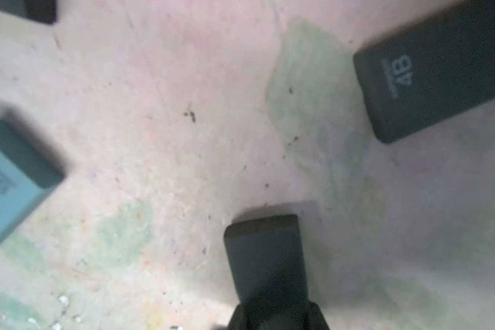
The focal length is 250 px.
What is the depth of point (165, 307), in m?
0.101
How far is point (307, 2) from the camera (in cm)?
6.8
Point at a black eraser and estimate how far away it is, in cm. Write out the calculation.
Location: (477, 51)
Opposite edges: (444, 11), (483, 102)
Size in the image = √((483 - 444)² + (102 - 11)²) = 99 px
Actual size ≈ 2.5 cm
Distance from the camera = focal length × actual size / size in the image = 250 × 2.5 / 99 = 6.3 cm
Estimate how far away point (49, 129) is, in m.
0.079
